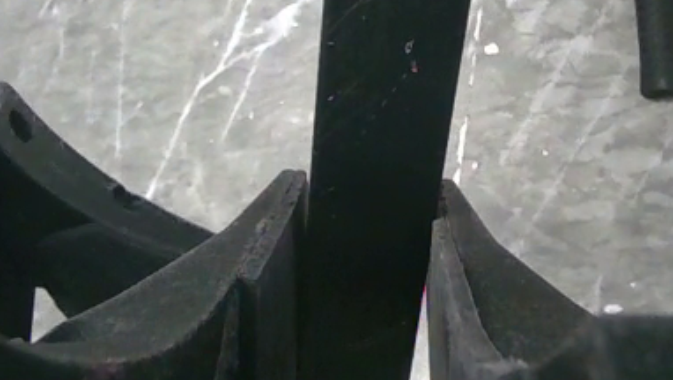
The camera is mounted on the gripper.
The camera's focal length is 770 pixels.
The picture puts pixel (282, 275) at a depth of 11.0 cm.
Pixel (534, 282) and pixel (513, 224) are 30.0 cm apart.
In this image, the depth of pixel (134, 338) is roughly 7.5 cm.
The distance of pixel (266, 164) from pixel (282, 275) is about 33.1 cm.
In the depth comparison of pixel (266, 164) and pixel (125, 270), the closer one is pixel (125, 270).
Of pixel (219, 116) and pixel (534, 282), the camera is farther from pixel (219, 116).
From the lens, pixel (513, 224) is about 38.5 cm away.
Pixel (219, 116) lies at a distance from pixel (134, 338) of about 38.4 cm.
